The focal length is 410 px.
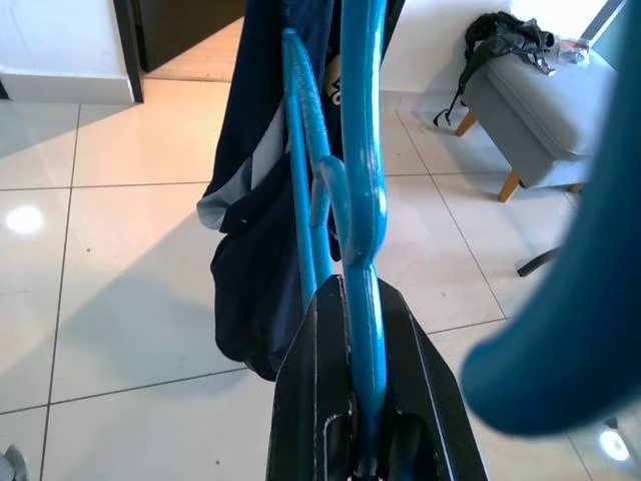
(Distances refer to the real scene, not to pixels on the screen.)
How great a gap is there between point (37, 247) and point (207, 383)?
0.501m

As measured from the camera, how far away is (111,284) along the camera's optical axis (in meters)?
0.902

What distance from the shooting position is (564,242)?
0.079 metres

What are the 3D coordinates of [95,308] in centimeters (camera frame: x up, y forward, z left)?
(-15.8, 87.0, 48.5)

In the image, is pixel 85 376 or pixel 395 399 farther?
pixel 85 376

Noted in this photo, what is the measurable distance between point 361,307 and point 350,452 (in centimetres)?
2.4

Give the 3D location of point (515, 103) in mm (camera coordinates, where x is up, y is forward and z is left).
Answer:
(367, 1135, -544)

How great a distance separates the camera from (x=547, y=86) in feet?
3.645

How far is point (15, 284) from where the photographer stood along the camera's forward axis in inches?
33.98

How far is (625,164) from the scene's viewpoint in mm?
73

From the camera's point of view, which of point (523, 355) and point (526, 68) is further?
point (526, 68)

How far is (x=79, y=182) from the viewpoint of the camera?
3.336 ft

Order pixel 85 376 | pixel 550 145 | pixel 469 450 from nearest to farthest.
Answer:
pixel 469 450, pixel 85 376, pixel 550 145

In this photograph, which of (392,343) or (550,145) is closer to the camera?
(392,343)

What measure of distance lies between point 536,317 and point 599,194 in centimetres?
2.6

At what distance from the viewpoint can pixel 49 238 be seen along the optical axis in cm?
93.0

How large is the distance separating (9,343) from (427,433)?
3.236 ft

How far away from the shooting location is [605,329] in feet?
0.231

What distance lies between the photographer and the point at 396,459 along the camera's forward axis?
0.220 feet

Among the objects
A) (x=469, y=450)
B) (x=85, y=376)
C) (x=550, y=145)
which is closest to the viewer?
(x=469, y=450)

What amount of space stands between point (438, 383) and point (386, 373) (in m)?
0.011

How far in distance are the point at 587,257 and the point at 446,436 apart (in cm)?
4.0

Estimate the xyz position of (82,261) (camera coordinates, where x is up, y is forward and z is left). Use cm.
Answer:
(-6.0, 91.8, 54.2)
